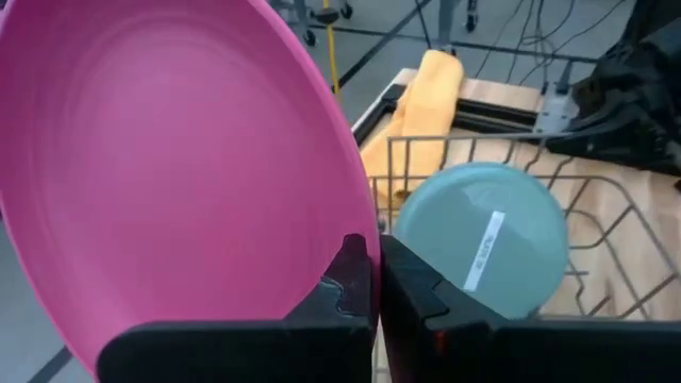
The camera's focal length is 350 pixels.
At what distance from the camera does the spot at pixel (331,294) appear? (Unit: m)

about 0.067 metres

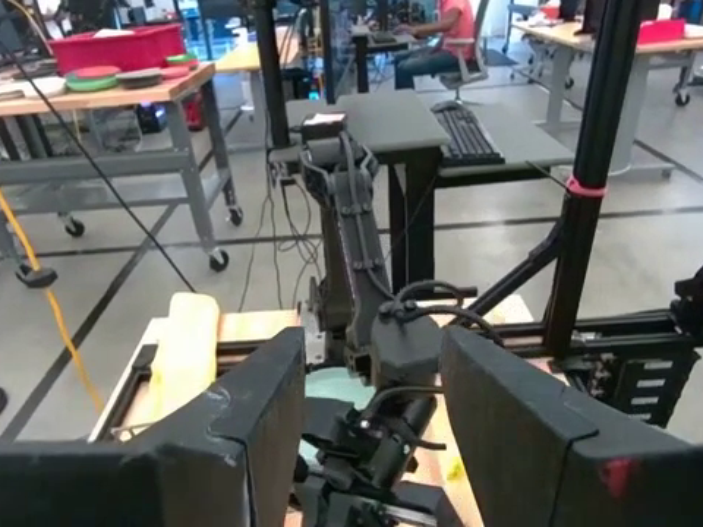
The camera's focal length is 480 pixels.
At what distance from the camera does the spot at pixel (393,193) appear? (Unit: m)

about 1.504 metres

